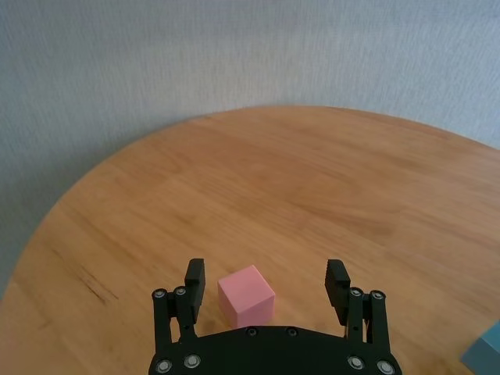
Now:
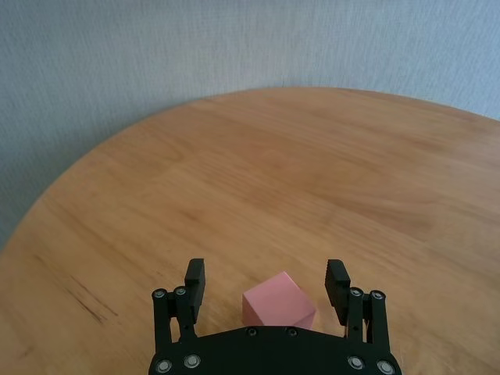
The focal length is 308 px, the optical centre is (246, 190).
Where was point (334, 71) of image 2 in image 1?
[326, 91]
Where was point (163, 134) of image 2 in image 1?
[165, 148]
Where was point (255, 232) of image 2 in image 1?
[237, 235]
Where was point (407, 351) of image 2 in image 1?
hidden
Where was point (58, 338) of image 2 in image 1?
[71, 315]
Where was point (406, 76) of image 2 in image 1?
[396, 94]
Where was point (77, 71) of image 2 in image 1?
[92, 92]
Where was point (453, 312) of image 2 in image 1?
[397, 304]
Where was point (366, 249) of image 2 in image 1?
[331, 251]
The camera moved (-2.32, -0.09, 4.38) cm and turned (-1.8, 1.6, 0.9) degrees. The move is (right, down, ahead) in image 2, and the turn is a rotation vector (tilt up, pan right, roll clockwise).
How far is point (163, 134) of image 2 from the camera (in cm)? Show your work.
Same point in image 1: (165, 148)
Lens distortion: small
With the camera's turn undone = (165, 148) rotated by (1.8, -1.6, -0.9) degrees = (155, 139)
Parallax in x = 155 - 163 = -8 px, too small to triangulate
Depth by eye ≈ 37.8 cm
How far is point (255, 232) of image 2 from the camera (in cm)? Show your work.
Same point in image 1: (237, 235)
Lens distortion: small
With the camera's turn undone = (237, 235) rotated by (1.8, -1.6, -0.9) degrees = (229, 225)
Parallax in x = 229 - 255 = -26 px
Pixels from centre = 229 - 246 = -17 px
Depth = (focal length × move right - pixels from centre × move ahead) / parallax = (308 × (-2.32) - (-17) × 4.38) / (-26) = (-714.56 - (-74.46)) / (-26) = -640.1 / (-26) = 24.6 cm
